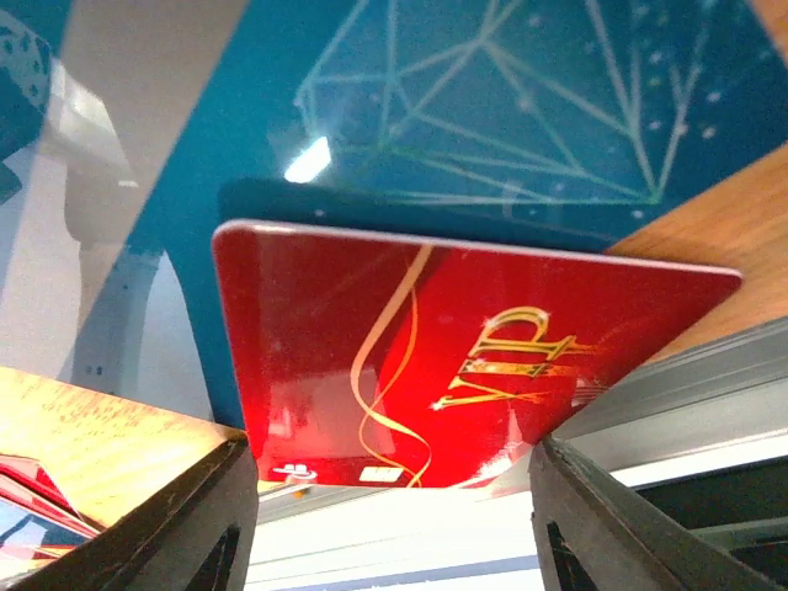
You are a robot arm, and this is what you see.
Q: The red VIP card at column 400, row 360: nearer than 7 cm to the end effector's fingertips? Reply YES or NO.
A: YES
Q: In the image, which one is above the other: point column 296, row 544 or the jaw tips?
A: the jaw tips
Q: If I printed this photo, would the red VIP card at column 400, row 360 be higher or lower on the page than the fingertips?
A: higher
